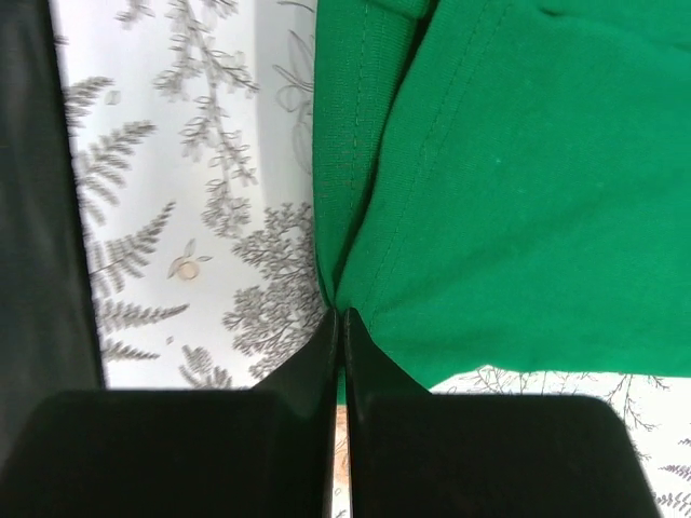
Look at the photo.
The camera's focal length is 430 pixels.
Q: Say how far pixel column 341, row 313 is from pixel column 252, row 352.
1) 5.0 cm
2) 9.1 cm
3) 2.7 cm
4) 16.7 cm
A: 1
Q: Say how far pixel column 38, row 206 is from pixel column 279, row 141.
1) 9.5 cm
2) 16.8 cm
A: 1
Q: Say how far pixel column 287, row 272 is from pixel column 271, row 95.
1) 6.8 cm
2) 12.2 cm
3) 2.1 cm
4) 3.8 cm
A: 1
Q: distance camera pixel column 341, row 313
1) 16.2 cm
2) 10.7 cm
A: 1
